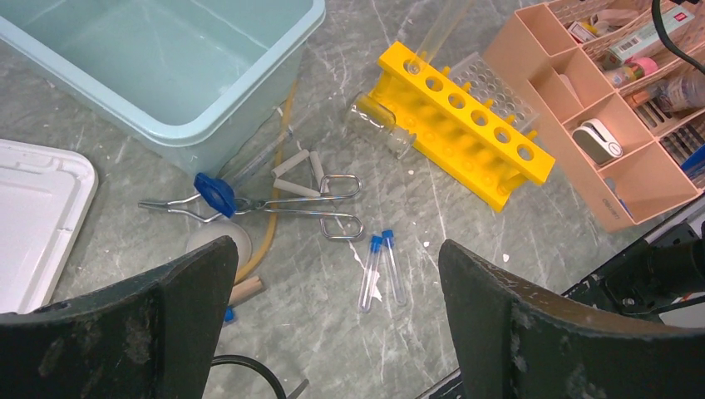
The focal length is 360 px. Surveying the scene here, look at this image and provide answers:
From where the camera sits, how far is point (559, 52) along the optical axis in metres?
0.481

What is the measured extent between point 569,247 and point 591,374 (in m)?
0.491

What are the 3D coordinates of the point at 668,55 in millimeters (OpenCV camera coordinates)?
(506, -234, 568)

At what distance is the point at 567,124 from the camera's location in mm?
502

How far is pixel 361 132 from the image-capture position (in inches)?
18.21

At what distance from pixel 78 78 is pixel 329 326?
305 mm

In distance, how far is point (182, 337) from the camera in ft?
0.333

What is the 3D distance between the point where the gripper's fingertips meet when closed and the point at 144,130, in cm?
19.2

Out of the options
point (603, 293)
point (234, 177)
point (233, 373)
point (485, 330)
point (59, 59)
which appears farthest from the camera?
point (603, 293)

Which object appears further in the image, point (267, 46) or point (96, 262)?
point (267, 46)

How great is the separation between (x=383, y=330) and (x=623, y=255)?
361 millimetres

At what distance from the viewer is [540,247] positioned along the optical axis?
1.527 ft

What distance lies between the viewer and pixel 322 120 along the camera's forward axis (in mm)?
463

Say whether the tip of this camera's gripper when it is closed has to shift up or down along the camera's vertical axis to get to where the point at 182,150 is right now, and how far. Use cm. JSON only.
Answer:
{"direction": "up", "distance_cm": 6.0}

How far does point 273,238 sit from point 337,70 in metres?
0.254

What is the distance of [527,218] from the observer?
47.7 cm

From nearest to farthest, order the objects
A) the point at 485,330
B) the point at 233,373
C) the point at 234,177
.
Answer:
the point at 485,330, the point at 233,373, the point at 234,177

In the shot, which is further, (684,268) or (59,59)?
(684,268)

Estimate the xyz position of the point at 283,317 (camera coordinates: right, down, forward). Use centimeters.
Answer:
(-7.0, 11.9, 36.8)

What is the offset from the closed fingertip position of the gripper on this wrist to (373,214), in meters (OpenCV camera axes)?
(0.033, -0.002, 0.281)

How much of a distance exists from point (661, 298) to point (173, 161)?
610mm

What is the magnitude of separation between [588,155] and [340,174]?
1.166 feet

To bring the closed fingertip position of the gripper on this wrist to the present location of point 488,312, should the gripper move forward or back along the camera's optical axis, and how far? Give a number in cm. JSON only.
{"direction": "back", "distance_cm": 5.4}

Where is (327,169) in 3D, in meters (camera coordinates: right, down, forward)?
(-0.029, -0.040, 0.439)

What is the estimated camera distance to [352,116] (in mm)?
467

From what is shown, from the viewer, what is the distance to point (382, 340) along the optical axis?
38.1 centimetres
